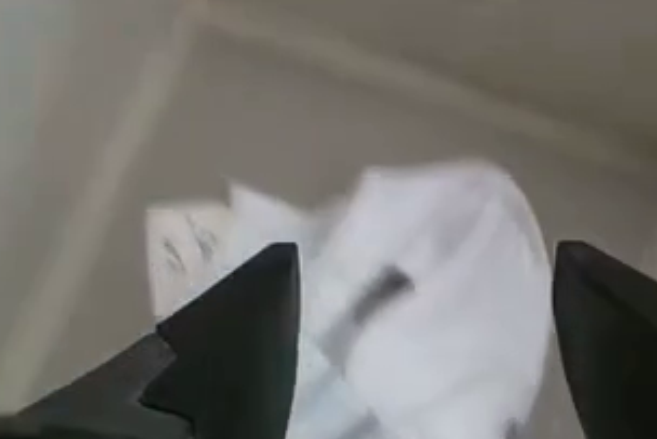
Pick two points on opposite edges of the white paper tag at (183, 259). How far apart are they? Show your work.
True size ~ 3.1 cm
Edge pixels: (147, 261), (218, 258)
Size in the image = sqrt((218 - 147)**2 + (261 - 258)**2) = 71 px
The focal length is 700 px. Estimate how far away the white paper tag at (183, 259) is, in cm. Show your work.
Distance from the camera = focal length * true size / size in the image = 700 * 3.1 / 71 = 30.6 cm
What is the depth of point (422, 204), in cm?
30.9
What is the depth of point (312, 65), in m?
0.35
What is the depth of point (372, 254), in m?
0.29
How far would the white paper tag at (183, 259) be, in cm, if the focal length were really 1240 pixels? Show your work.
Distance from the camera = focal length * true size / size in the image = 1240 * 3.1 / 71 = 54.1 cm
